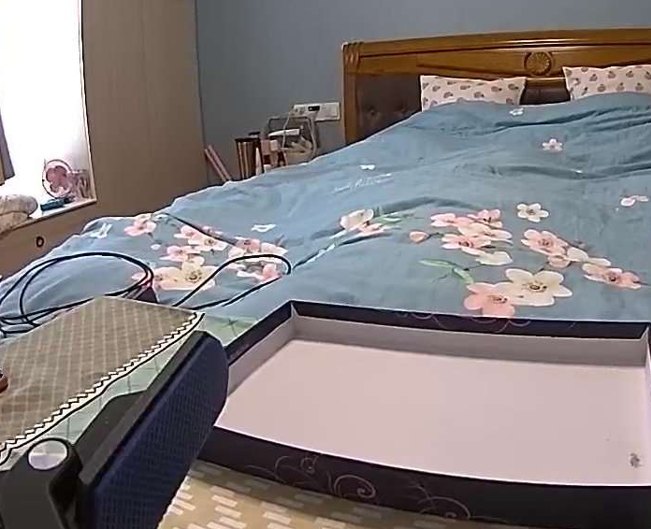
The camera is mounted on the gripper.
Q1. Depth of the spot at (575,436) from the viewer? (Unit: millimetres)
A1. 317 mm

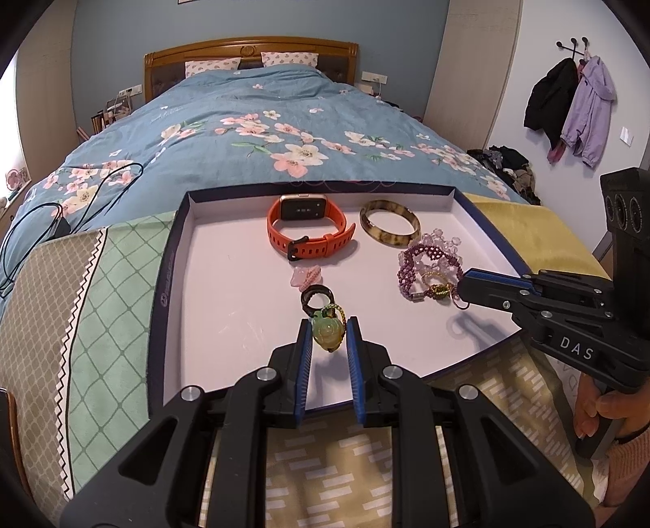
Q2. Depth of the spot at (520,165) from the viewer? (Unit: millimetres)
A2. 1210 mm

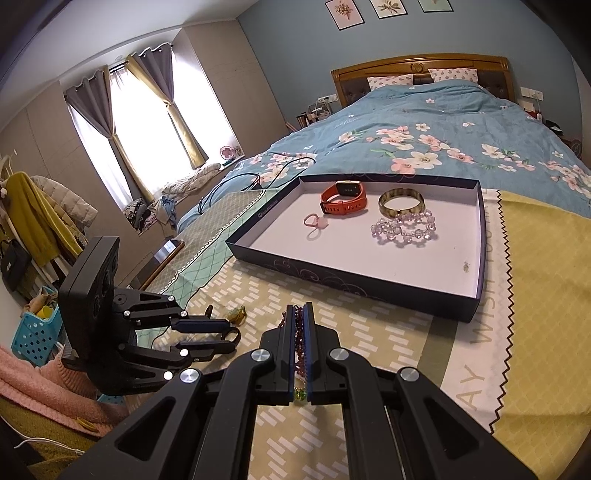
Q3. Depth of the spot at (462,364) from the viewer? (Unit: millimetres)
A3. 116 mm

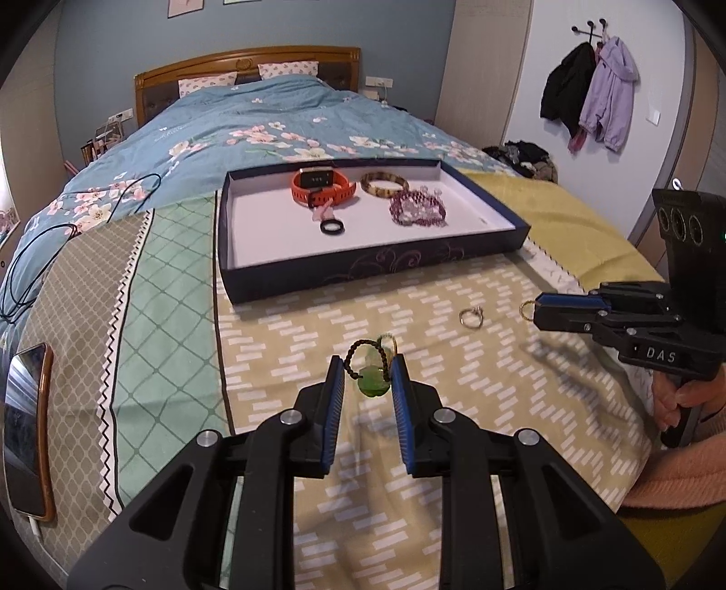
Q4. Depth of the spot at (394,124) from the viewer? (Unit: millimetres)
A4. 1041 mm

